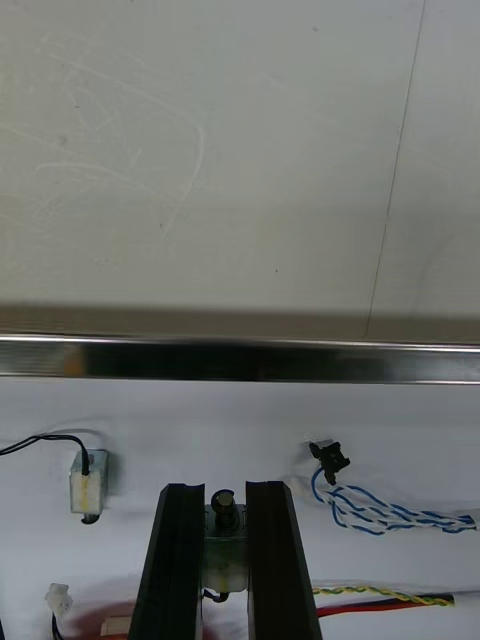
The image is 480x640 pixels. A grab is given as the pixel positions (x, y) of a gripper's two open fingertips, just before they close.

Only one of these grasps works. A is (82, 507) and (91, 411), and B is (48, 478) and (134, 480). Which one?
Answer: B

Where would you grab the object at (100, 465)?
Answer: [[44, 467], [137, 463]]

